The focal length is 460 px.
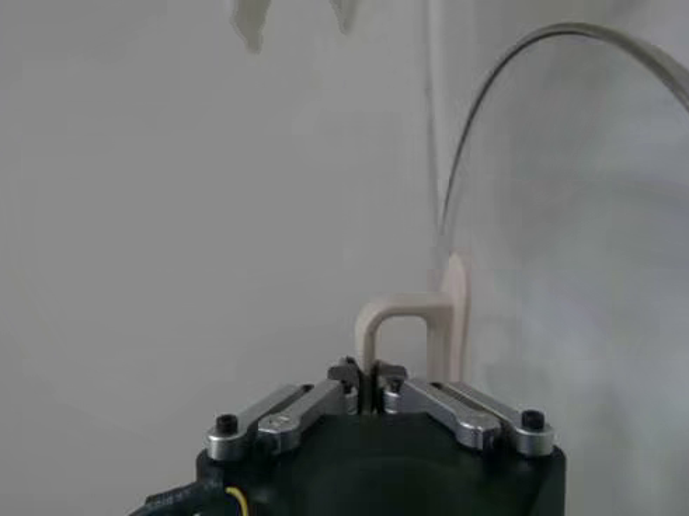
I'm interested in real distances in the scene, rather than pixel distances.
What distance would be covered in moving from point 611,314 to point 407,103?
0.40m

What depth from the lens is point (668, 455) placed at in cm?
23.9

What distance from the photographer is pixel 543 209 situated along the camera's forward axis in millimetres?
334

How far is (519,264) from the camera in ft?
1.28

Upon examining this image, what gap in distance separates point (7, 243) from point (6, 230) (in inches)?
0.67

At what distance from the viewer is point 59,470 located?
0.71 m

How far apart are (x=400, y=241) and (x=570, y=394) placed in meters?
0.35

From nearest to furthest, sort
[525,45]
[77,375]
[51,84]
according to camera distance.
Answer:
[525,45] < [51,84] < [77,375]

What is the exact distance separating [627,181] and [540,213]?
3.88 inches

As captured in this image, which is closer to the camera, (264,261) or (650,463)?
(650,463)

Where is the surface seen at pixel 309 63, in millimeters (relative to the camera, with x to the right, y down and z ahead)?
(-43, -238, 569)

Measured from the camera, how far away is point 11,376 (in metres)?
0.65

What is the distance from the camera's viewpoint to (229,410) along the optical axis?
2.303 ft

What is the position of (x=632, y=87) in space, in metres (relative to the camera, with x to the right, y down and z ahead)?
(0.142, -0.084, 0.230)

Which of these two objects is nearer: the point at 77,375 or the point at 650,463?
the point at 650,463

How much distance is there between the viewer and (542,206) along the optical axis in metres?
0.34

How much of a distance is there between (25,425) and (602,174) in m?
0.81

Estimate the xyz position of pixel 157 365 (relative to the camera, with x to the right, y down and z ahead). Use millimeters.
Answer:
(-274, 157, 670)

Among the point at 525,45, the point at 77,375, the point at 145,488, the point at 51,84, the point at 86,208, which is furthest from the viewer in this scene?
the point at 145,488

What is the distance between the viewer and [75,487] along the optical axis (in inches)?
28.34

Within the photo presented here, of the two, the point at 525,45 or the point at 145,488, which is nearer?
the point at 525,45

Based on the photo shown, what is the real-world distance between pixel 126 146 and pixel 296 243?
247 mm

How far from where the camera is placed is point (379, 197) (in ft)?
2.06
